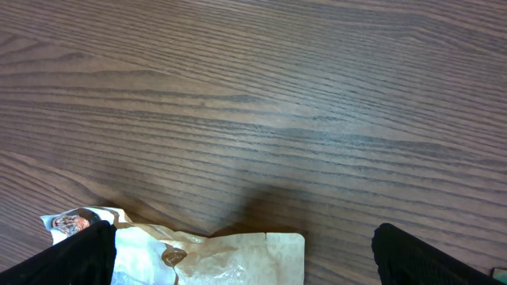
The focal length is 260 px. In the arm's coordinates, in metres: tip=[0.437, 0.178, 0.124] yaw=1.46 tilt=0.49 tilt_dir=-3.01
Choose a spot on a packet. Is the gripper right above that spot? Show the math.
Packet: at (164, 256)
Going straight down, the gripper lands at: (270, 189)
Error right in the picture ≈ -0.084 m
Error up in the picture ≈ -0.054 m
Picture right, in the arm's axes = (cos(yaw), sin(yaw)) = (cos(1.46), sin(1.46)) = (0.111, 0.994)
Picture up, in the arm's axes = (-sin(yaw), cos(yaw)) = (-0.994, 0.111)
Move = error right · picture right + error up · picture up = -0.084 · (0.111, 0.994) + (-0.054) · (-0.994, 0.111) = (0.044, -0.089) m
New position = tip + move = (0.437, 0.178) + (0.044, -0.089) = (0.481, 0.089) m
Length of the move = √(0.044² + (-0.089)²) = 0.099 m
Lined up (within 0.02 m)? 0.099 ≥ 0.02, so no
